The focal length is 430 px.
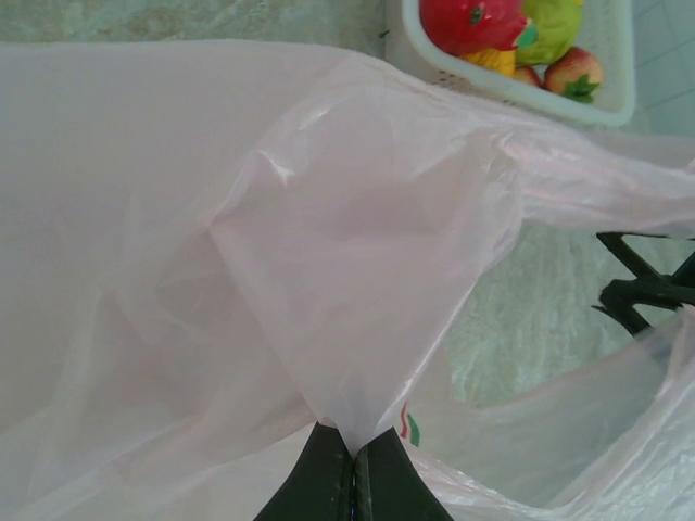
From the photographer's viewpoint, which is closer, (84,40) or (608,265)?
(84,40)

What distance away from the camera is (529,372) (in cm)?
45.6

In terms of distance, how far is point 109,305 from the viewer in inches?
10.84

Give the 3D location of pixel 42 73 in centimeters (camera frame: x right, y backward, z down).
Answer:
(-21.6, -30.0, -13.5)

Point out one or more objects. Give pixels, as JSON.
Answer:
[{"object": "plastic bag", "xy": [348, 250]}]

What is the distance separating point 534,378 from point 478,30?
34.6 cm

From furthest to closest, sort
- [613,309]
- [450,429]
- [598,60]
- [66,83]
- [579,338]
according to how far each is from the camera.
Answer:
[579,338] > [598,60] > [450,429] > [66,83] > [613,309]

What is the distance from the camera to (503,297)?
0.45m

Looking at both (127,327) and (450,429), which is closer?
(127,327)

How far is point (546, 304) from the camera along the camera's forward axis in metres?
0.48

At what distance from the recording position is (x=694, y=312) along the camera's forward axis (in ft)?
0.66

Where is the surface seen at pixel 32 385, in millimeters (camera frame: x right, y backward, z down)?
(-191, -256, 75)

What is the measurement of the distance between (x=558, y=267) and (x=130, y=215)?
445 mm

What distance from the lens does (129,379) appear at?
272 mm

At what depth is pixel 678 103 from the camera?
2.074 ft

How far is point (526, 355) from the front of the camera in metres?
0.46

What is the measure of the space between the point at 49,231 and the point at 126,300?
6.7cm

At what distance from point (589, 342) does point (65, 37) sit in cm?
59.1
